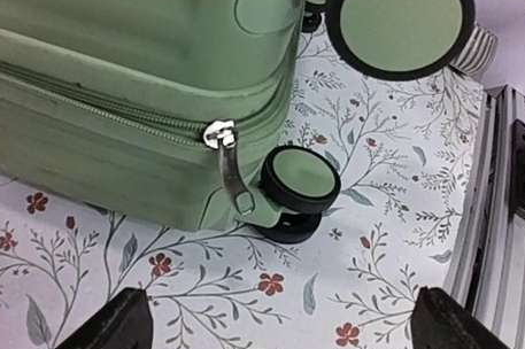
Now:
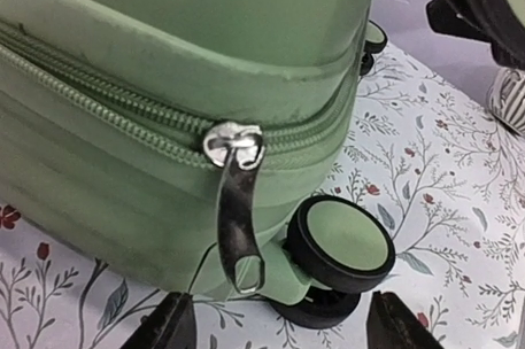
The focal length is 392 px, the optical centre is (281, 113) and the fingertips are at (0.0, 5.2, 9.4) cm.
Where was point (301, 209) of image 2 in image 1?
[267, 159]
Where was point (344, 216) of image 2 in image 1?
[299, 159]
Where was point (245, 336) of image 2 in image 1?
[225, 263]
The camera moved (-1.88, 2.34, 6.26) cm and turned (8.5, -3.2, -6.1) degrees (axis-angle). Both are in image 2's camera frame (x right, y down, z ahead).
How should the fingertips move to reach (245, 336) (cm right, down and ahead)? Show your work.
Same point in image 1: (225, 263)
Lens distortion: too large to triangulate
Depth by eye: about 16.7 cm
Right of the camera: about -1.7 cm
Down from the camera: about 10.8 cm
From the fingertips = (right, down, depth) - fingertips = (-1.7, 10.8, 16.7) - (0.0, 5.2, 9.4) = (-1.7, 5.6, 7.3) cm
Is that point where the fingertips would close? no
